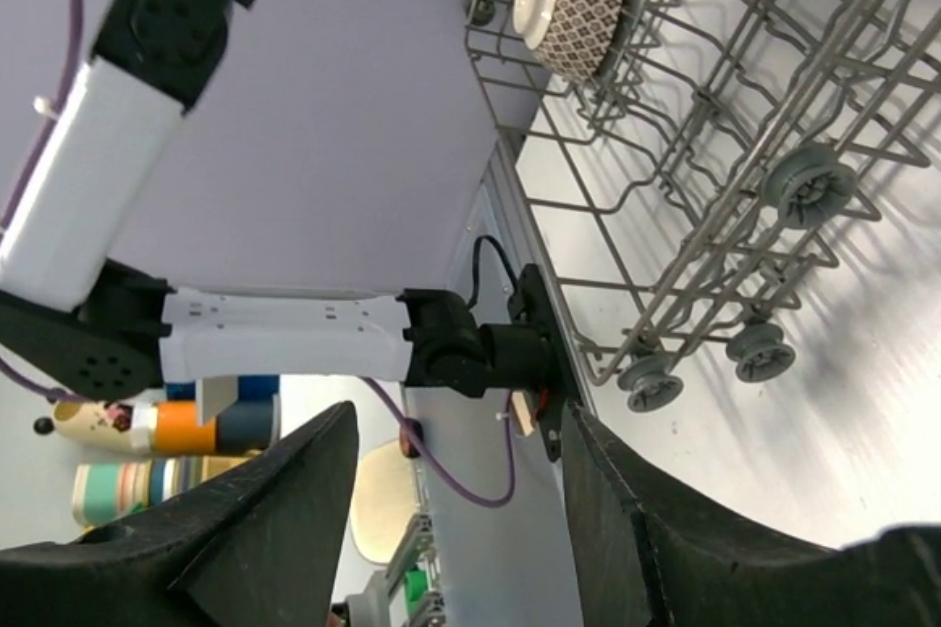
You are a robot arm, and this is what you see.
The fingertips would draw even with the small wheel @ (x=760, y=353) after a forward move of 11.3 centimeters.
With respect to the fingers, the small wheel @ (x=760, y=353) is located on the right.
